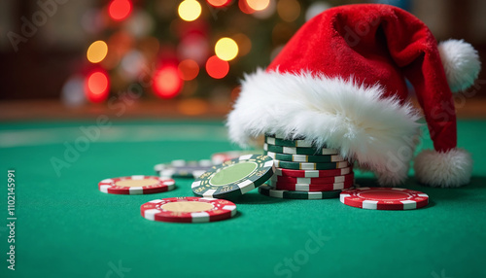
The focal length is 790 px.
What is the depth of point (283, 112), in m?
0.346
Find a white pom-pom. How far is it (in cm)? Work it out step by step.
Location: (443, 168)
Endpoints: (414, 168), (471, 167)
Span in pixels = sqrt((471 - 414)**2 + (168 - 167)**2) = 57 px
True span ~ 2.7 cm
Depth = focal length * true span / span in pixels = 790 * 2.7 / 57 = 37.4 cm
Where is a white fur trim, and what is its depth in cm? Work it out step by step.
Location: (328, 118)
Endpoints: (240, 94), (411, 141)
Span in pixels = sqrt((411 - 240)**2 + (141 - 94)**2) = 177 px
True span ~ 7.8 cm
Depth = focal length * true span / span in pixels = 790 * 7.8 / 177 = 34.8 cm
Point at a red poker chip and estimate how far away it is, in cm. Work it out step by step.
Location: (188, 210)
Endpoints: (140, 210), (235, 209)
Span in pixels = sqrt((235 - 140)**2 + (210 - 209)**2) = 95 px
True span ~ 3.8 cm
Depth = focal length * true span / span in pixels = 790 * 3.8 / 95 = 31.6 cm
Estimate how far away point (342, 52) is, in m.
0.355
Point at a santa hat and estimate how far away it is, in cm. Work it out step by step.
Location: (364, 93)
Endpoints: (244, 80), (452, 103)
Span in pixels = sqrt((452 - 244)**2 + (103 - 80)**2) = 209 px
True span ~ 9.6 cm
Depth = focal length * true span / span in pixels = 790 * 9.6 / 209 = 36.3 cm
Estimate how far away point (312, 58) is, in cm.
36.1
